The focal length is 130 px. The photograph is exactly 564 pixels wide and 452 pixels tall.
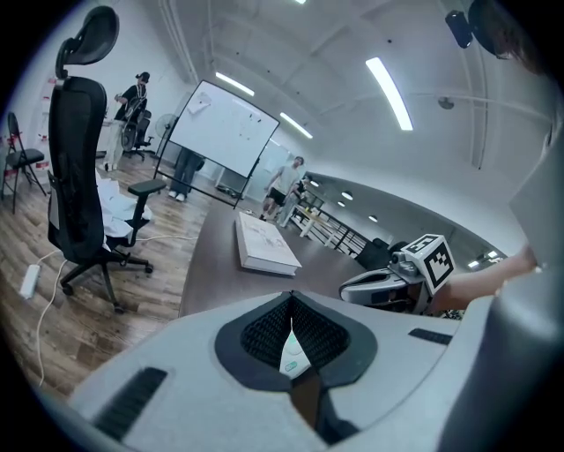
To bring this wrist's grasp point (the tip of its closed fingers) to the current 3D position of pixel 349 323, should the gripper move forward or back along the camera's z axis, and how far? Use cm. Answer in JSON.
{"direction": "back", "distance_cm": 5.4}

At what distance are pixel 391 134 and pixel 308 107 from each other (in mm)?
2630

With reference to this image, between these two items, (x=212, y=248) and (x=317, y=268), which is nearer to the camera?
(x=212, y=248)

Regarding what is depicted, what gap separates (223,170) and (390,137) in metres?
4.966

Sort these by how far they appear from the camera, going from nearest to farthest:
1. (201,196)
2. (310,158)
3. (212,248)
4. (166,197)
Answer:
(212,248) → (166,197) → (201,196) → (310,158)

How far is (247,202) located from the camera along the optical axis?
406.5 centimetres

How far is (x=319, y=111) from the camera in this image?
3.429 m

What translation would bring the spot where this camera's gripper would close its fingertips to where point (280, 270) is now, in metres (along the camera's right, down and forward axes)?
(-0.023, 0.070, 0.246)

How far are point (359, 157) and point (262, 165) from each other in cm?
330.1

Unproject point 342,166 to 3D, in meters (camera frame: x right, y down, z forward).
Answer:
(1.735, -1.841, 3.757)

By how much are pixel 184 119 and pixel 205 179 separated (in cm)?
300.2

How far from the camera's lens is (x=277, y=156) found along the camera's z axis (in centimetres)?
470.2

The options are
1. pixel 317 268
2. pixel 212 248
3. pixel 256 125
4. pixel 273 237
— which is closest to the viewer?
pixel 212 248

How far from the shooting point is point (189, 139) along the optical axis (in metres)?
1.283

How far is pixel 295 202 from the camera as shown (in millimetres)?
3369

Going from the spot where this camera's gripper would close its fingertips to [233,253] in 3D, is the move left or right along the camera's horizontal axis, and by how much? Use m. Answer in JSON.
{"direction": "left", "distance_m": 0.143}

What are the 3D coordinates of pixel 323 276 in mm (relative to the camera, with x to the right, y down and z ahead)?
(147, 199, 494)

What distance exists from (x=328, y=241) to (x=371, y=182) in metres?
1.840

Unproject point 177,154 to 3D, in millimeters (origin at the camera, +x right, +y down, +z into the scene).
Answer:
(-3417, -2233, 3220)

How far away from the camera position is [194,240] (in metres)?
1.339

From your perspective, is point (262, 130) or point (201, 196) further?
point (201, 196)

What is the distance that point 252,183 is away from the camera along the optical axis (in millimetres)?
4804

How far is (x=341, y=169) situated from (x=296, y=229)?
239.2 cm

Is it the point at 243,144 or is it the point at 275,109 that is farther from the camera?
the point at 275,109

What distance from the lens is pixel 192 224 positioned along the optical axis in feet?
5.124

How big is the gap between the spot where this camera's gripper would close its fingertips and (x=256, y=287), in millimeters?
190

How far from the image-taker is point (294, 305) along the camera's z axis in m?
0.099
